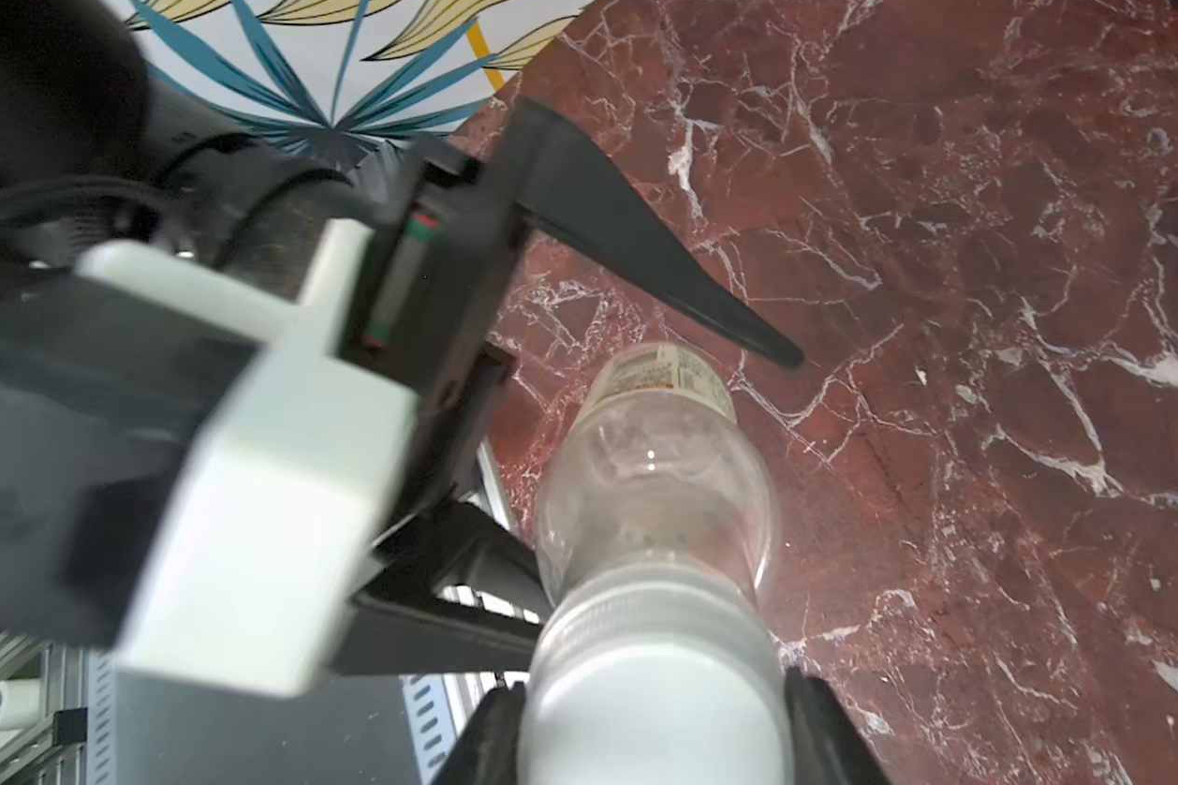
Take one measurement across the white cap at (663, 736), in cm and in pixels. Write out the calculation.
Physical size ≈ 3.6 cm
Edges: (521, 736), (789, 736)
Apparent size = 789 - 521 = 268 px
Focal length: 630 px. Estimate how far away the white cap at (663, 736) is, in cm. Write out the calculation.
Distance from the camera = focal length * physical size / apparent size = 630 * 3.6 / 268 = 8.5 cm
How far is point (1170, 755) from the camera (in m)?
0.291
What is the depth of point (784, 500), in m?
0.401
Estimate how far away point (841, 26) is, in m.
0.489
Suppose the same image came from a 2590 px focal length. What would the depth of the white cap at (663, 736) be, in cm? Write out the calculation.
Distance from the camera = focal length * physical size / apparent size = 2590 * 3.6 / 268 = 34.8 cm
